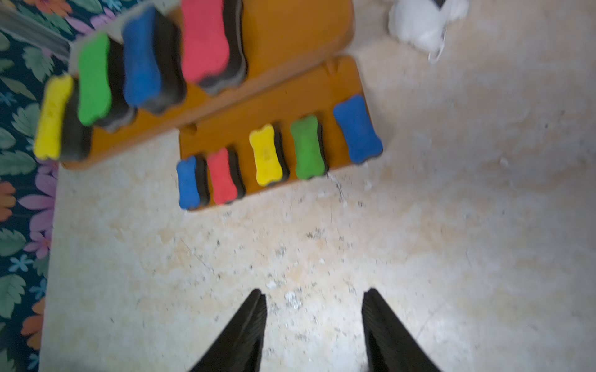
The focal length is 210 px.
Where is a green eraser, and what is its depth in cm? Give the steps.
Pixel: (307, 130)
Edge pixels: (303, 118), (313, 176)
Span in the image = √((313 - 303)² + (176 - 118)²) = 59 px
Physical span ≈ 6.8 cm
Depth = focal length · physical span / span in the image = 210 · 6.8 / 59 = 24.2 cm
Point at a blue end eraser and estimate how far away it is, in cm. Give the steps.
Pixel: (365, 145)
Edge pixels: (345, 100), (369, 158)
Span in the image = √((369 - 345)² + (158 - 100)²) = 63 px
Physical span ≈ 6.7 cm
Depth = focal length · physical span / span in the image = 210 · 6.7 / 63 = 22.3 cm
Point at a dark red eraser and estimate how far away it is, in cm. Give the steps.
Pixel: (222, 160)
Edge pixels: (219, 150), (231, 202)
Span in the image = √((231 - 219)² + (202 - 150)²) = 53 px
Physical span ≈ 7.0 cm
Depth = focal length · physical span / span in the image = 210 · 7.0 / 53 = 27.7 cm
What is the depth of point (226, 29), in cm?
13.7
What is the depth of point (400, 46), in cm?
25.2
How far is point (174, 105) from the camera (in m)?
0.164
